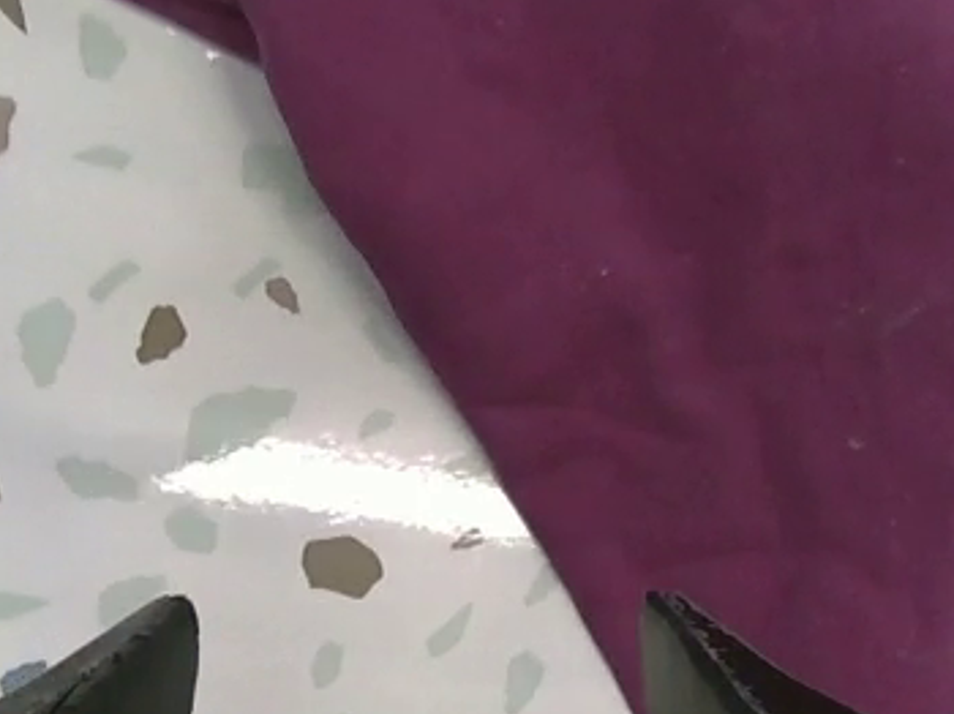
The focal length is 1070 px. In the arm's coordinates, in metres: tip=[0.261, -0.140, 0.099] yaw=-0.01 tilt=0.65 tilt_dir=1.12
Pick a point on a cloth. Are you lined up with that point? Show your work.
Cloth: pixel (680, 183)
Going straight down, the gripper lands at: (307, 452)
Error right in the image ≈ 0.075 m
Error up in the image ≈ 0.057 m
Image right, in the arm's axes = (cos(yaw), sin(yaw)) = (cos(-0.01), sin(-0.01)) = (1.000, -0.010)
Image up, in the arm's axes = (-sin(yaw), cos(yaw)) = (0.010, 1.000)
Move = error right * image right + error up * image up = 0.075 * (1.000, -0.010) + 0.057 * (0.010, 1.000) = (0.076, 0.056) m
New position = tip + move = (0.261, -0.140) + (0.076, 0.056) = (0.337, -0.084) m
Length of the move = sqrt(0.076^2 + 0.056^2) = 0.094 m
Lined up (within 0.02 m)? 0.094 >= 0.02, so no
